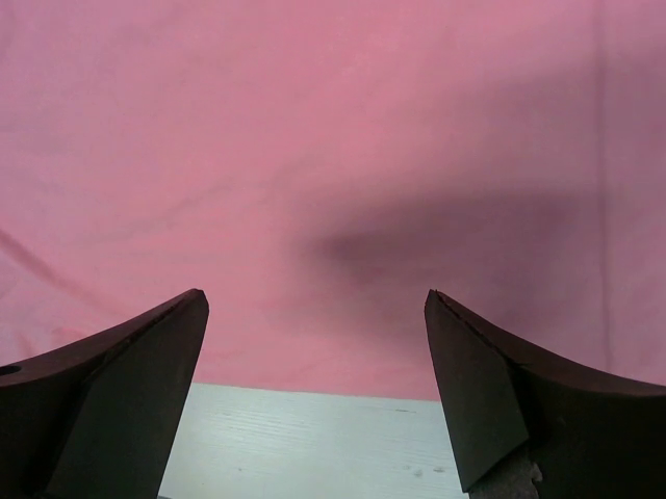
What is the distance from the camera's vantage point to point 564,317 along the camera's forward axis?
18.9 centimetres

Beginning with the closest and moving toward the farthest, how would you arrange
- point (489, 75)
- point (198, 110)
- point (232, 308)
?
point (489, 75) → point (198, 110) → point (232, 308)

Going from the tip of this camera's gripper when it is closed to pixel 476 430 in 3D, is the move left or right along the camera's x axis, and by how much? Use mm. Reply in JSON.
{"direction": "right", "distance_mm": 42}

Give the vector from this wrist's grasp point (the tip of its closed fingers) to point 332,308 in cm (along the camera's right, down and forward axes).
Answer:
(0.6, 1.3, 8.1)

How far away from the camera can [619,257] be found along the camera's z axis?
0.558 ft

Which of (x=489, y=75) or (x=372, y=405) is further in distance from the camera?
(x=372, y=405)

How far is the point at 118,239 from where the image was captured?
0.262 meters

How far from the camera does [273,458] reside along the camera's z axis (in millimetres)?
317

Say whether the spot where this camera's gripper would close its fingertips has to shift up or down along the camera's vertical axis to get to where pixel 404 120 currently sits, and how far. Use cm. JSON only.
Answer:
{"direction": "up", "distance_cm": 7.5}

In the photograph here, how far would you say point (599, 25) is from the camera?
5.47 inches

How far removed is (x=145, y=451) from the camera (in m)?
0.102

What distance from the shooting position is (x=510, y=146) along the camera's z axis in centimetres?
16.5

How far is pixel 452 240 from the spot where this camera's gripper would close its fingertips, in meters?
0.078

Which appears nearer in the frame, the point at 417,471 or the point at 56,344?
the point at 417,471

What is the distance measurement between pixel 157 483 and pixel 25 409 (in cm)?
6.2

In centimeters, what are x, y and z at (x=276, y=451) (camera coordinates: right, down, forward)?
(-4.4, 15.0, 31.0)

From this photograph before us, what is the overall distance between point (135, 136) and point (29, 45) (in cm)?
7.4

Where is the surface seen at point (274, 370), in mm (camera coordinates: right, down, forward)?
(-39, 76, 268)

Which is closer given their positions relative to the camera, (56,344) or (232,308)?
(232,308)

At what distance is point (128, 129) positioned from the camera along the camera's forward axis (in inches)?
8.70

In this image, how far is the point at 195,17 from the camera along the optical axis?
0.599 ft

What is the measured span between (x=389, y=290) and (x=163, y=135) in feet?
0.476

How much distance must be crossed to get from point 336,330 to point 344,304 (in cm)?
1.9

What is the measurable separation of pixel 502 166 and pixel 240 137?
0.123 metres

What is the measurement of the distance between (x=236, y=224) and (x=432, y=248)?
10.7 cm

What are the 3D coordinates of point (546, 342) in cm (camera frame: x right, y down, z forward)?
(10.4, 4.2, 19.8)

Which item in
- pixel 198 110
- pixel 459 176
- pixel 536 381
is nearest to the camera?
pixel 536 381
